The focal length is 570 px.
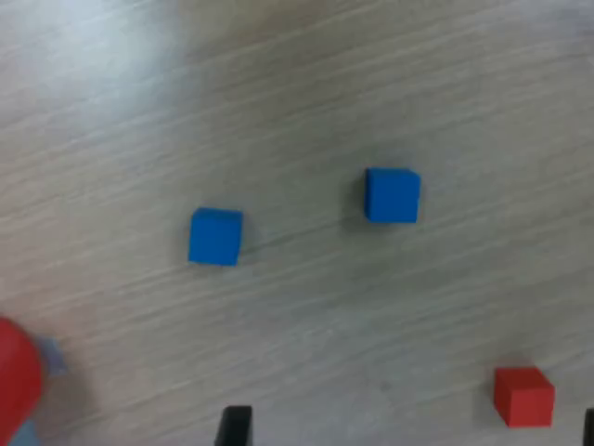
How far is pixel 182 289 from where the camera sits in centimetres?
33.4

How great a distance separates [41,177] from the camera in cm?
31.6

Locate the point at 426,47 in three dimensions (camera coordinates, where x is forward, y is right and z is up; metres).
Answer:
(0.304, 0.069, 0.094)

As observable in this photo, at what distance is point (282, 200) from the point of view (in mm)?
322

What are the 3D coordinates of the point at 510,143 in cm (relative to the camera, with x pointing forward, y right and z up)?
(31.8, 11.9, 4.5)

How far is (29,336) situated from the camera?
337mm

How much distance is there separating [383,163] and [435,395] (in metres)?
0.150

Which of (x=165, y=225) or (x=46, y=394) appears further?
(x=46, y=394)

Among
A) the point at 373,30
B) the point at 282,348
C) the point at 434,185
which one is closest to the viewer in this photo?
the point at 373,30

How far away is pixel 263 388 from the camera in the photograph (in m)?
0.350

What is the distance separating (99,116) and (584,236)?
282 mm

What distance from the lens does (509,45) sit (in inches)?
12.01

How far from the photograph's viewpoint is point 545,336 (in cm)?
34.7

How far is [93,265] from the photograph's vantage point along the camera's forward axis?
329 millimetres

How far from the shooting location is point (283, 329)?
1.120 feet

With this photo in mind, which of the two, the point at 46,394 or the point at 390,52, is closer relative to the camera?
the point at 390,52

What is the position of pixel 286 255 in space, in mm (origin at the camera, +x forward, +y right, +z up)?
(330, -6, -18)

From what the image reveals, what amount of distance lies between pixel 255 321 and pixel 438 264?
114 mm

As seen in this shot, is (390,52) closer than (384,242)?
Yes

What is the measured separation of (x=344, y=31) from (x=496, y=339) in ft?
0.662

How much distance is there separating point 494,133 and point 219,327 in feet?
0.634

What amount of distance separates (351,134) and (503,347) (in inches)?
6.34

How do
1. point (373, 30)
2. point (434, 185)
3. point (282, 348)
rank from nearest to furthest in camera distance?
point (373, 30)
point (434, 185)
point (282, 348)
